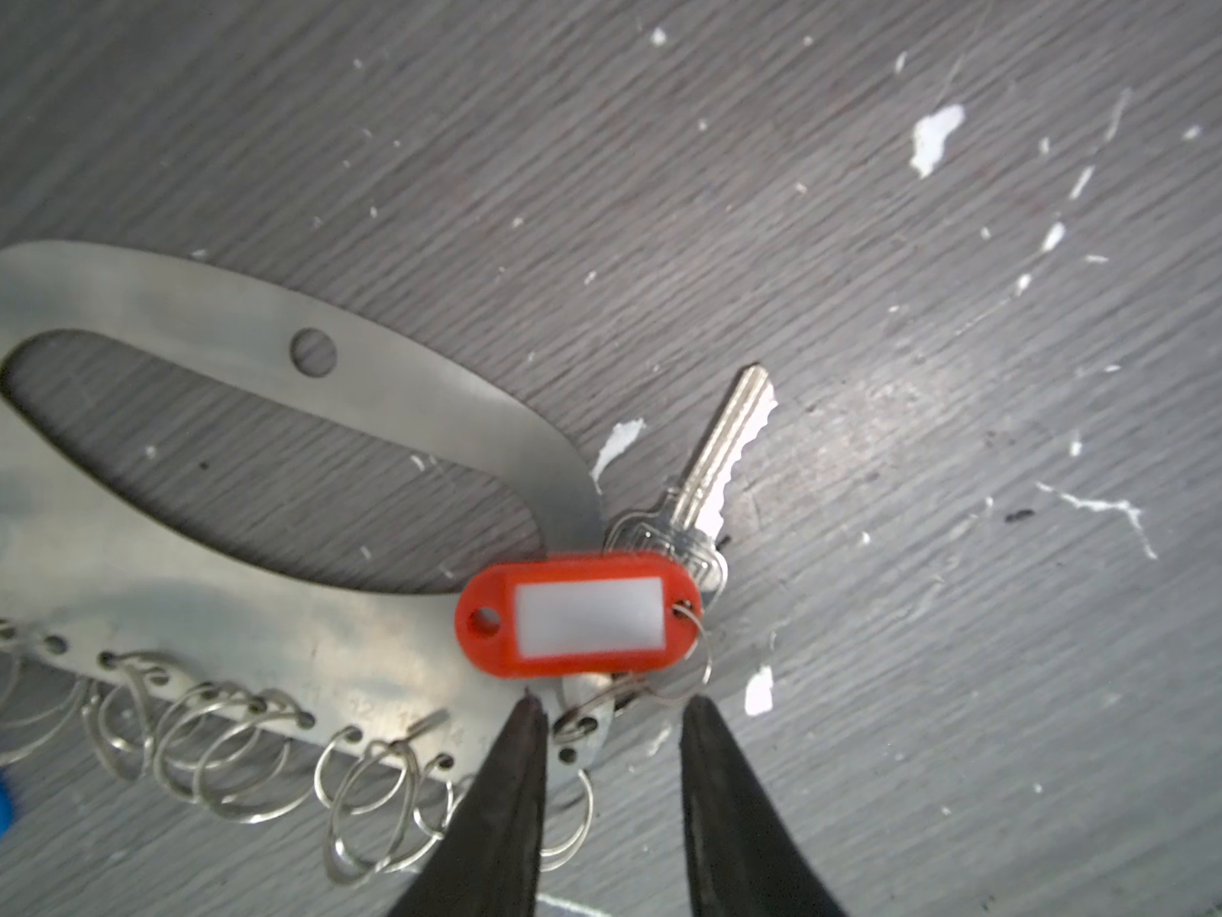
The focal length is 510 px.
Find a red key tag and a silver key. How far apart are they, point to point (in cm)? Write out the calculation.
Red key tag: at (564, 616), depth ≈ 10.3 cm
Silver key: at (676, 529), depth ≈ 10.3 cm
Offset across the image ≈ 2.8 cm
Depth offset = 10.3 − 10.3 = 0.0 cm
Total distance = √(offset across the image² + depth offset²) = √(2.8² + 0.0²) = 2.8 cm
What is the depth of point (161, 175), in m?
0.087
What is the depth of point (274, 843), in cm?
11.9
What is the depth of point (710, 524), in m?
0.103
